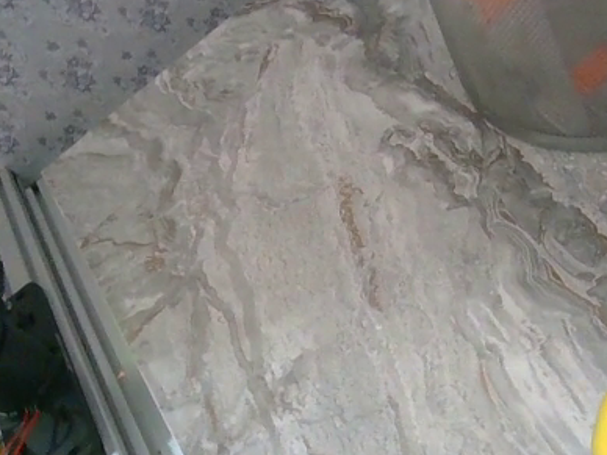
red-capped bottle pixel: not found
aluminium rail in frame: 1
